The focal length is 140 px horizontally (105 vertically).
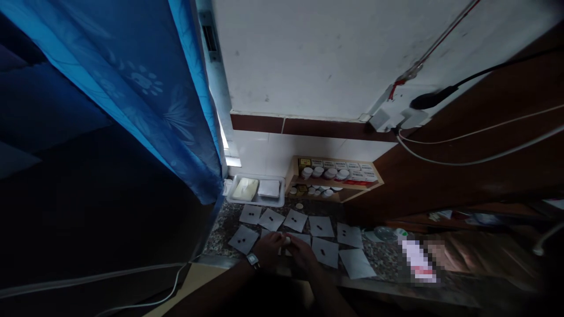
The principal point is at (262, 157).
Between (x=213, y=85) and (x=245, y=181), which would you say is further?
(x=245, y=181)

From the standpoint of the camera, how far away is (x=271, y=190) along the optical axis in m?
0.707

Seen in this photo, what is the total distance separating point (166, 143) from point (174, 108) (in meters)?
0.223

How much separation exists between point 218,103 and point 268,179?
52.1 cm

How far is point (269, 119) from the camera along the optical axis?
415 millimetres

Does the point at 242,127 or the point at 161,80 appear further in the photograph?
the point at 242,127

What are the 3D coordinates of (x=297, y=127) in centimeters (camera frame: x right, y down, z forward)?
(10.8, -12.0, 42.5)

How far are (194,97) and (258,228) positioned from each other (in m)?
0.677

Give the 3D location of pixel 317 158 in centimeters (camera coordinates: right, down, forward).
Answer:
(21.5, 0.5, 54.2)

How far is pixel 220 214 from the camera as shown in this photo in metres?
0.656

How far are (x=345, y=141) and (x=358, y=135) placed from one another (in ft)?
0.168

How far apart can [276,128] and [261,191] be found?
0.444 m

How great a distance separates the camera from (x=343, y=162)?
53.0 cm

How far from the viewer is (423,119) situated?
1.016 feet

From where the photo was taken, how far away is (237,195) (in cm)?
65.7

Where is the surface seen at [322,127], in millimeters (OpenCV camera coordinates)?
(180, -116, 415)

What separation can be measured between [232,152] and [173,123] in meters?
0.411

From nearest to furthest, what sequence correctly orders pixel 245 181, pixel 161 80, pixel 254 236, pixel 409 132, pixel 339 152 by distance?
pixel 161 80
pixel 409 132
pixel 339 152
pixel 254 236
pixel 245 181

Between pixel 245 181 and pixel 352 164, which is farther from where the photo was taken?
pixel 245 181

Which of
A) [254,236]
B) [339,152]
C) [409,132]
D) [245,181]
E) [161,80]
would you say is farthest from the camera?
[245,181]

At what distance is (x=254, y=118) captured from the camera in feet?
1.370

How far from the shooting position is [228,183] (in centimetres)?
73.2

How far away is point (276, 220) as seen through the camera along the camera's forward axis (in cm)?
63.3
